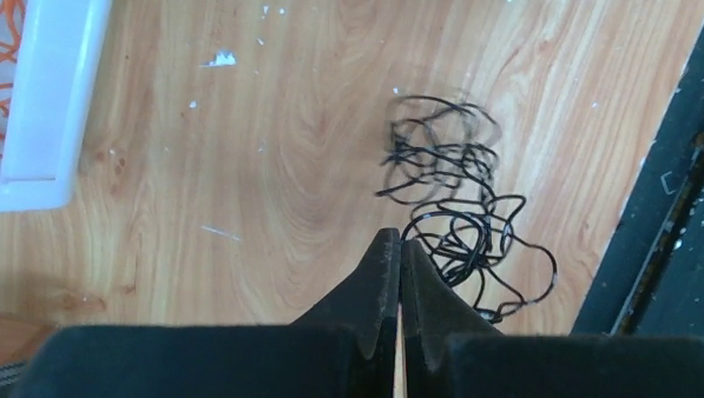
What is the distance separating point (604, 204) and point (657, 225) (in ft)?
0.15

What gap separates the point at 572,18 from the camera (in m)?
0.24

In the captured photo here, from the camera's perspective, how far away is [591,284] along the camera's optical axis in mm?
286

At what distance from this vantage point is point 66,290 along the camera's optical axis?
307 millimetres

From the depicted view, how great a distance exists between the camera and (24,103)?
225mm

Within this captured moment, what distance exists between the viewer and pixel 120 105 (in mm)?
268

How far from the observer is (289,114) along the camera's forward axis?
10.37 inches

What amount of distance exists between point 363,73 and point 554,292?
0.17 meters

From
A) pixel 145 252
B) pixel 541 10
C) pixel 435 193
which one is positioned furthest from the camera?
pixel 145 252

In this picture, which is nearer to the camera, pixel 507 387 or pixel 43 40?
pixel 507 387

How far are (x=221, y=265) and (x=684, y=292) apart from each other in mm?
270

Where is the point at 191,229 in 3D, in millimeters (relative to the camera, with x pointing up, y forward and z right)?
(-16, 289, -87)

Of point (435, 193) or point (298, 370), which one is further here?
point (435, 193)

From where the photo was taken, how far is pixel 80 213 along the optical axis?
290 millimetres

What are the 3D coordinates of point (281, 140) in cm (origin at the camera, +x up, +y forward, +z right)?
(3.0, 26.8, -3.6)

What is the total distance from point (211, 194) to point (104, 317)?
0.10 meters

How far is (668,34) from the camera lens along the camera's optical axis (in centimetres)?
23.6

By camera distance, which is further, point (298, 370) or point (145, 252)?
point (145, 252)

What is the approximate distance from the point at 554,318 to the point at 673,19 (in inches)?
6.94

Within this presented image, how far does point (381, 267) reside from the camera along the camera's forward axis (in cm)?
11.3

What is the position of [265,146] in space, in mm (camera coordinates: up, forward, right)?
(27, 270, -44)

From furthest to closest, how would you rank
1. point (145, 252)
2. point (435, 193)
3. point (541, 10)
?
point (145, 252), point (435, 193), point (541, 10)

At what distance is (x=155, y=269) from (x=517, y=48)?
0.754 ft
